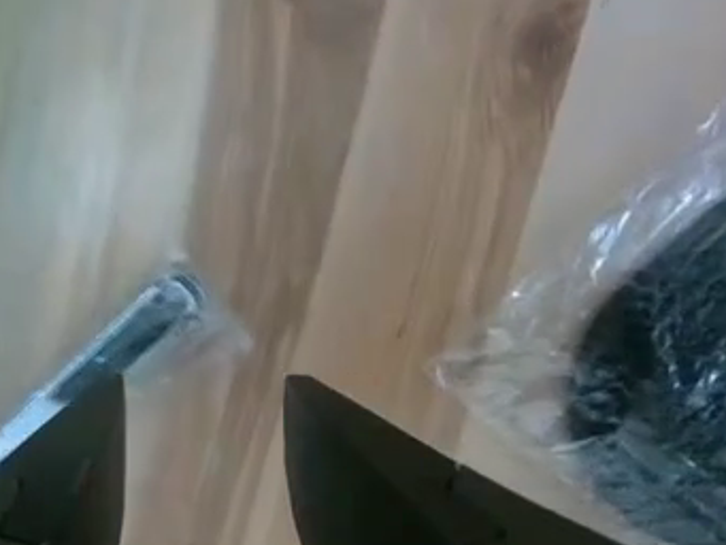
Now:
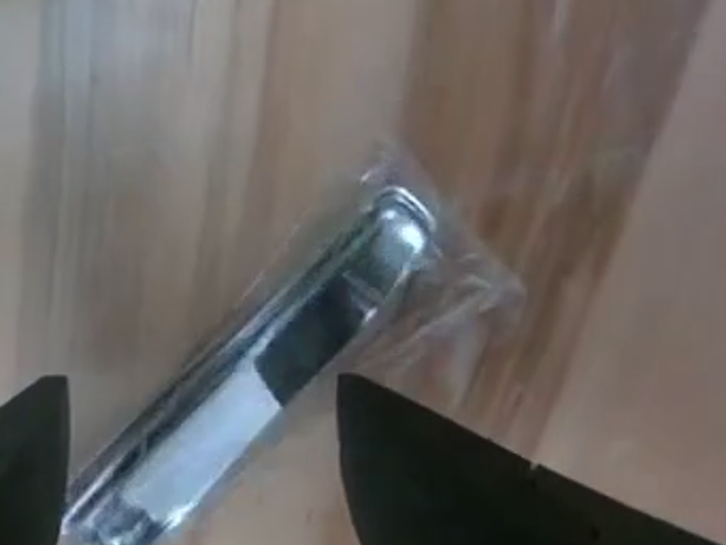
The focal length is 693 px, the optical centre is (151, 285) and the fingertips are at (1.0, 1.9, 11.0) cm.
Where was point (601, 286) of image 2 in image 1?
[297, 346]
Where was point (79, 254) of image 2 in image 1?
out of view
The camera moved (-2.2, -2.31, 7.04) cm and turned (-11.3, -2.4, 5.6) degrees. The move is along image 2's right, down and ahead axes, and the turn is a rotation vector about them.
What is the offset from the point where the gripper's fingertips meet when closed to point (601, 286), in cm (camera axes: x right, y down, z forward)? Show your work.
Match in image 1: (297, 346)
Lens distortion: small
With the camera's turn undone = (297, 346) rotated by (11.3, 2.4, -5.6) degrees = (327, 193)
Disparity in x = 327 - 601 = -274 px
Pixels from centre = 327 - 151 = 176 px
Depth = (focal length * move right - pixels from centre * move ahead) / disparity = (693 * (-2.2) - 176 * 7.04) / (-274) = (-1524.6 - 1239.04) / (-274) = -2763.64 / (-274) = 10.1 cm
Right of the camera = (x - centre x) * depth / focal length = (601 - 151) * 10.1 / 693 = 6.6 cm
Down from the camera = (y - centre y) * depth / focal length = (286 - 285) * 10.1 / 693 = 0.0 cm
From the fingertips = (right, down, depth) - fingertips = (6.6, 0.0, 10.1) - (1.0, 1.9, 11.0) = (5.6, -1.9, -0.9) cm
Between the fingers? no
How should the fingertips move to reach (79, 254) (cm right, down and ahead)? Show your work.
Match in image 1: out of view, so can't triangulate
Depth: about 11.2 cm
Right of the camera = (x - centre x) * depth / focal length = (79 - 151) * 11.2 / 693 = -1.2 cm
Down from the camera = (y - centre y) * depth / focal length = (254 - 285) * 11.2 / 693 = -0.5 cm
From the fingertips = (right, down, depth) - fingertips = (-1.2, -0.5, 11.2) - (1.0, 1.9, 11.0) = (-2.2, -2.4, 0.2) cm
Between the fingers? no
